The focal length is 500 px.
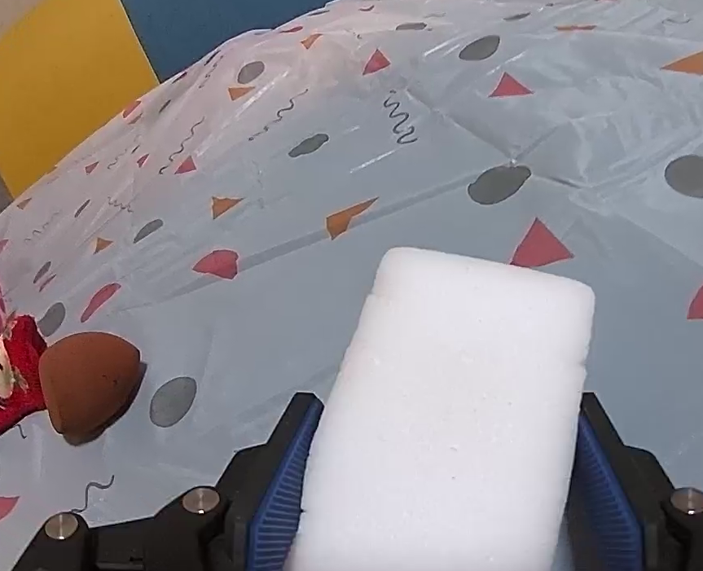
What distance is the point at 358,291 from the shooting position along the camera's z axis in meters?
0.21

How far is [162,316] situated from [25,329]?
3.80 inches

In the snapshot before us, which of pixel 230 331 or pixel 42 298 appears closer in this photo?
pixel 230 331

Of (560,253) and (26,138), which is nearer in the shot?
(560,253)

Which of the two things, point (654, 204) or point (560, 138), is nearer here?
point (654, 204)

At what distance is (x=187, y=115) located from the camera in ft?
1.61

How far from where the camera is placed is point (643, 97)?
0.23 metres

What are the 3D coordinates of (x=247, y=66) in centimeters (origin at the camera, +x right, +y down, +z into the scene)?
(-11.5, -22.2, 47.5)

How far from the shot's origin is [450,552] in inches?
3.40

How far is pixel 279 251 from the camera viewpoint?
10.39 inches

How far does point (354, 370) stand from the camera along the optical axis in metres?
0.12

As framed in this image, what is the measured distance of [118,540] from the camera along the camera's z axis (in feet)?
0.24

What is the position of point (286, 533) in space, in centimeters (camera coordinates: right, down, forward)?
(-1.4, 4.8, 9.0)

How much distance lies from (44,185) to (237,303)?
2.012ft

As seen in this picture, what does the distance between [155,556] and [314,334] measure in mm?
141

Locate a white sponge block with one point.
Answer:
(454, 458)

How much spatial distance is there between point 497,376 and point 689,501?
0.05 metres

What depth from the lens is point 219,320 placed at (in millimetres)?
244
